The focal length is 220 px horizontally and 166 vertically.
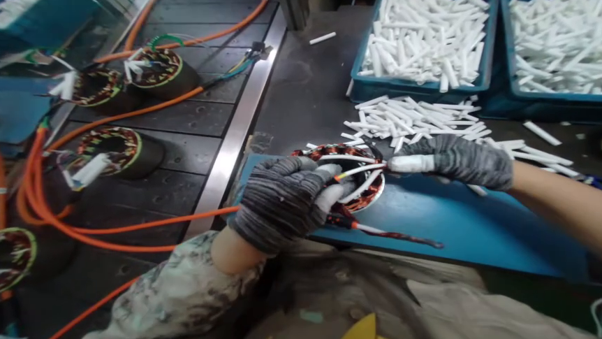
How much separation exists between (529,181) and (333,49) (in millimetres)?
466

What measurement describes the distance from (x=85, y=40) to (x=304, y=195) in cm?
87.9

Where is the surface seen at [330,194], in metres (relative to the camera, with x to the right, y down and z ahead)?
(0.031, 0.034, 0.234)

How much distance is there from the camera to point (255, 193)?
21.9 cm

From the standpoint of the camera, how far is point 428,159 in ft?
0.749

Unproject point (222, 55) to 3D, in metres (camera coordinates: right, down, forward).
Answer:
(-0.189, -0.361, 0.493)

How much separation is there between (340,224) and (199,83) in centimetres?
49.3

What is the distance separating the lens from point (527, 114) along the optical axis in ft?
1.144

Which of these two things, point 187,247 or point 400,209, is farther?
point 400,209

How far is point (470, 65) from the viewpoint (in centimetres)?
29.9

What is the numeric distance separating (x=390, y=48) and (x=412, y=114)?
14.0 cm

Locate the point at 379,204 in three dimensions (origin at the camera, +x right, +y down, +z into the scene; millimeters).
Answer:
(129, 75, 364)

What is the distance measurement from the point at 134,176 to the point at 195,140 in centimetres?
15.3

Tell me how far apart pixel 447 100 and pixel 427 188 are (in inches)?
7.51

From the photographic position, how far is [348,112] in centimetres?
40.3

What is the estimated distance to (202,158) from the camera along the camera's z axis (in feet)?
1.443

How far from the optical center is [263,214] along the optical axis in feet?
0.680

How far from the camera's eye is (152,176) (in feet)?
1.484

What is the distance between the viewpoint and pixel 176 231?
1.390 feet
